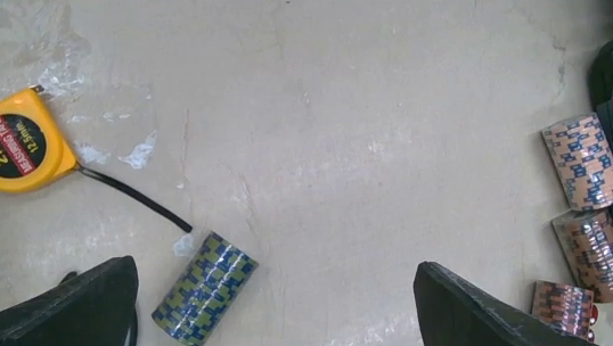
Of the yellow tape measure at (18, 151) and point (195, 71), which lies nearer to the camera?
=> The yellow tape measure at (18, 151)
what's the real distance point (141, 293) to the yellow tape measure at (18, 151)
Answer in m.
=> 0.118 m
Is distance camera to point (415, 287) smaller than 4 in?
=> No
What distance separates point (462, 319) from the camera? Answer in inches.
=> 4.2 in
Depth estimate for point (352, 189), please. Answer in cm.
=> 36.6 cm
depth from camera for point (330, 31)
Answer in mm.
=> 371 mm
